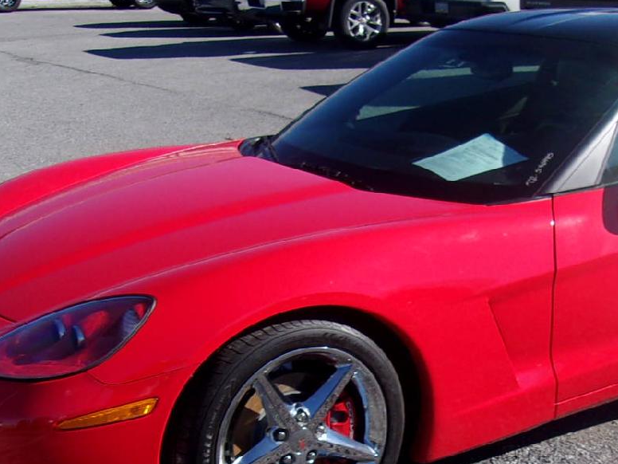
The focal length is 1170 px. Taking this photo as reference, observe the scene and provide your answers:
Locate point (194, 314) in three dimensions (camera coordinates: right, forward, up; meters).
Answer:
(-0.29, 3.00, -0.21)

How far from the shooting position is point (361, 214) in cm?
343

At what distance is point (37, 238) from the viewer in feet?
12.0

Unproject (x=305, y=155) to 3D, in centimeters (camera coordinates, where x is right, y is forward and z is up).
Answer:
(-1, 412, 26)

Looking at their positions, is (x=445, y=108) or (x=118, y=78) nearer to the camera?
(x=445, y=108)

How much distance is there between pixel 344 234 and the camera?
3274 millimetres

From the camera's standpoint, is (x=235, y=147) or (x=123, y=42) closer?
(x=235, y=147)

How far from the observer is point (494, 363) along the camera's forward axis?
341cm

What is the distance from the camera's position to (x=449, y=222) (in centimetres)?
341

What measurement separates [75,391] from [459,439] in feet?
3.85

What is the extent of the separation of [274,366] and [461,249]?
663 millimetres

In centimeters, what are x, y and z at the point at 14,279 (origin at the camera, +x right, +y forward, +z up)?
(-84, 337, -14)

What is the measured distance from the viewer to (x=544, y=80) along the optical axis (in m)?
4.05

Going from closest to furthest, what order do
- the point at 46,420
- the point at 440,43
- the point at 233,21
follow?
1. the point at 46,420
2. the point at 440,43
3. the point at 233,21

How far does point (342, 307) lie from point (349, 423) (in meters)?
0.37

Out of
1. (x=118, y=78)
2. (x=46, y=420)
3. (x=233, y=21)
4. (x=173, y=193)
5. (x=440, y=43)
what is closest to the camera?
(x=46, y=420)

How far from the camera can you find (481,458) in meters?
3.83

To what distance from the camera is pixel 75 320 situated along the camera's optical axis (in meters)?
3.07

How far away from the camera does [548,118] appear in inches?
152

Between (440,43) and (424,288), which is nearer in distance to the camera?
(424,288)

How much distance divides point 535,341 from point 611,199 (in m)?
0.52

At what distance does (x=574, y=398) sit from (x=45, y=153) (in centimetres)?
638

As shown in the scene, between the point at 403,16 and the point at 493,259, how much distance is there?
1390 cm
